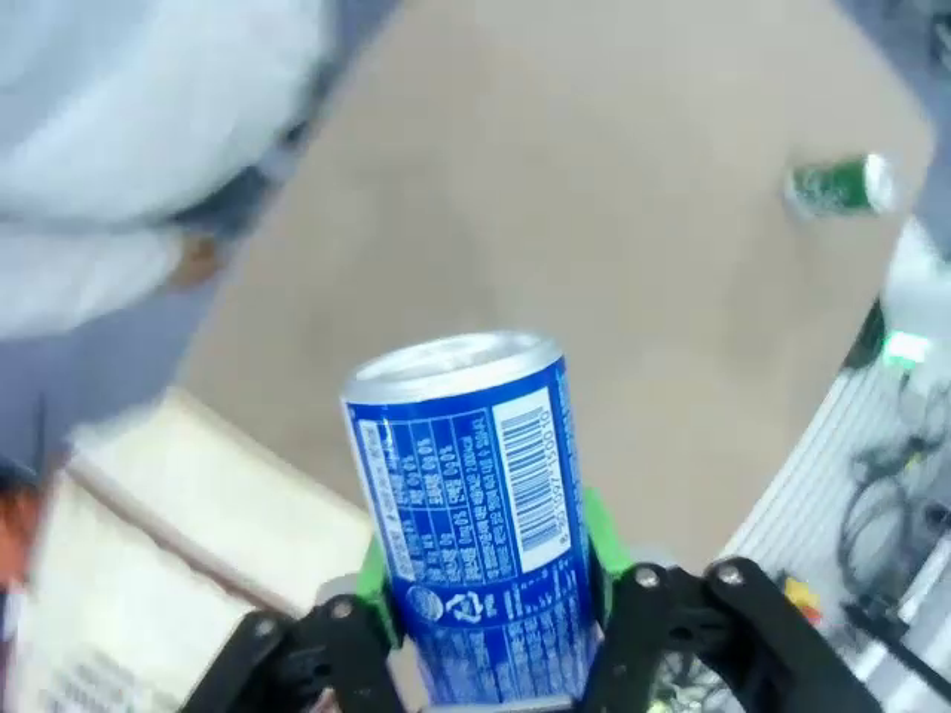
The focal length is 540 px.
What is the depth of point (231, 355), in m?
0.45
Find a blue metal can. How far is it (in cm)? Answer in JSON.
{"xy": [467, 492], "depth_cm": 10.3}
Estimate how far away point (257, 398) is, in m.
0.46
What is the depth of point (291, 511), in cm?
46.5
